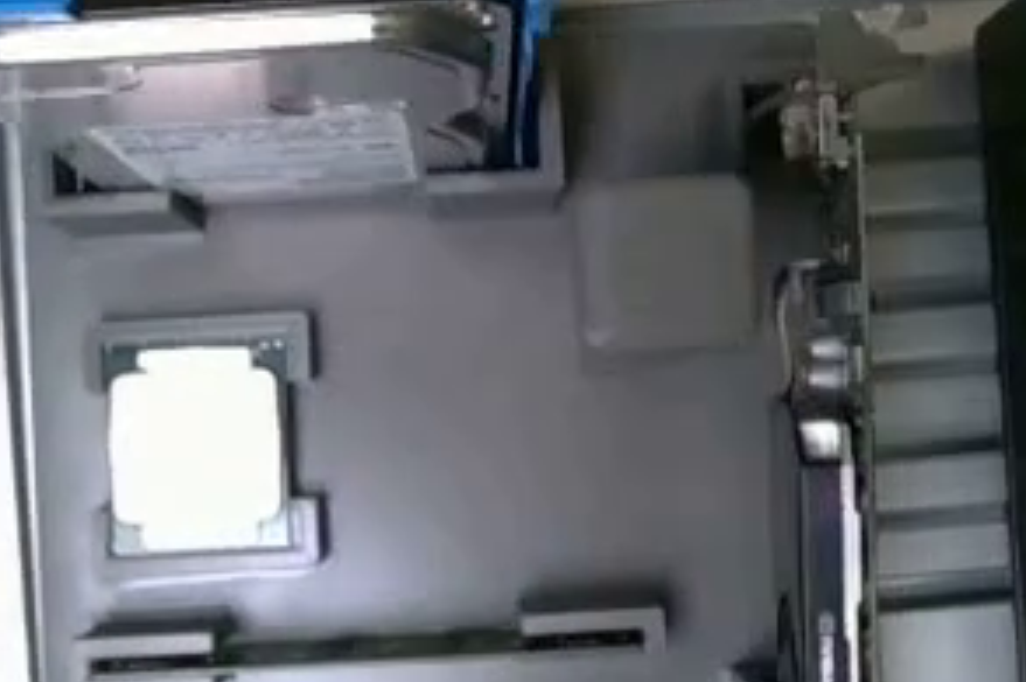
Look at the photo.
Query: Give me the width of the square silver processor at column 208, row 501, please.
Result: Maybe 4.6cm.
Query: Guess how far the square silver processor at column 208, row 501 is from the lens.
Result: Somewhere near 34.7cm.
